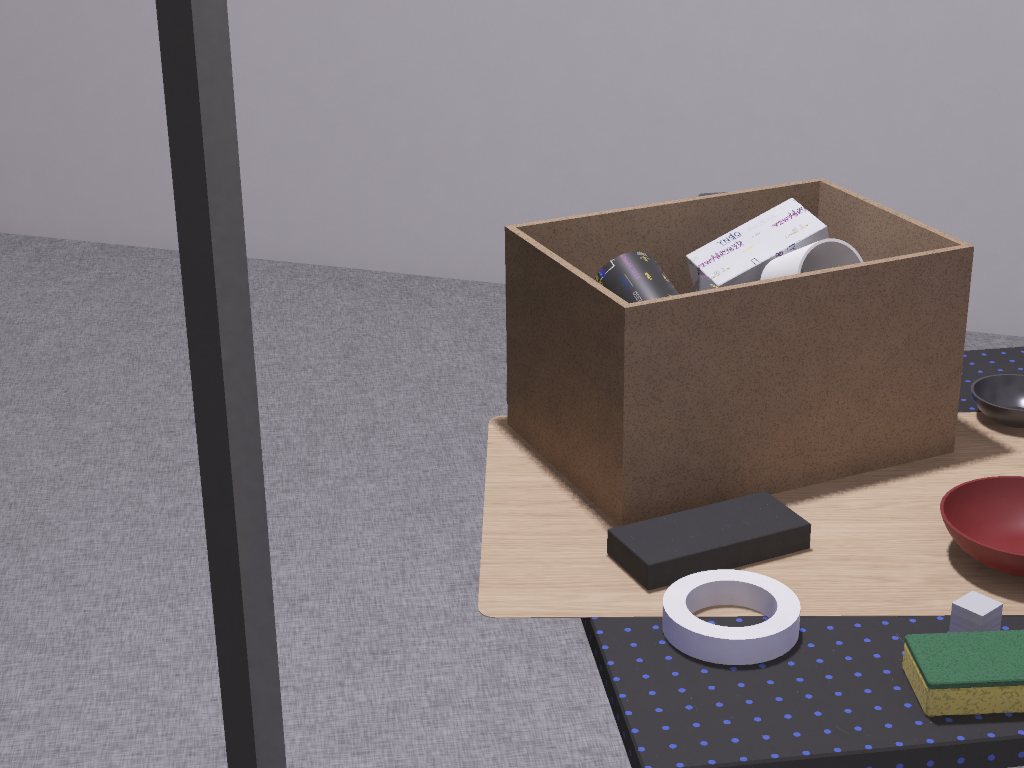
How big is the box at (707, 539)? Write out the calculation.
Physical span ≈ 17.6 cm
Endpoints: (617, 562), (801, 517)
Apparent span = sqrt((801 - 617)^2 + (562 - 517)^2) = 189 px
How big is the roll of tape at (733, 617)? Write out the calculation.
Physical span ≈ 11.0 cm
Endpoints: (663, 613), (799, 621)
Apparent span = sqrt((799 - 663)^2 + (621 - 613)^2) = 136 px
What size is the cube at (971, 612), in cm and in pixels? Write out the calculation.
Physical span ≈ 4.0 cm
Endpoints: (951, 612), (1001, 612)
Apparent span = 1001 - 951 = 50 px
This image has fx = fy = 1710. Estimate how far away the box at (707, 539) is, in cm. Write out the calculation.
Distance from the camera = focal length * physical span / apparent span = 1710 * 17.6 / 189 = 159.2 cm
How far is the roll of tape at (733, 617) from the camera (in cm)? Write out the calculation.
Distance from the camera = focal length * physical span / apparent span = 1710 * 11.0 / 136 = 138.3 cm
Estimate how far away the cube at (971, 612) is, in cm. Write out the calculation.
Distance from the camera = focal length * physical span / apparent span = 1710 * 4.0 / 50 = 136.8 cm
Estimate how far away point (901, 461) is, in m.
1.71
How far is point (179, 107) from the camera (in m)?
1.00
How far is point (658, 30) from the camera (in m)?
4.45
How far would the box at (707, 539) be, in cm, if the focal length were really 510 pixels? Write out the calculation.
Distance from the camera = focal length * physical span / apparent span = 510 * 17.6 / 189 = 47.5 cm
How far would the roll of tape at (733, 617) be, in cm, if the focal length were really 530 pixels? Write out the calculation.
Distance from the camera = focal length * physical span / apparent span = 530 * 11.0 / 136 = 42.9 cm
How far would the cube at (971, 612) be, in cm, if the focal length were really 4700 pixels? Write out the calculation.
Distance from the camera = focal length * physical span / apparent span = 4700 * 4.0 / 50 = 376.0 cm
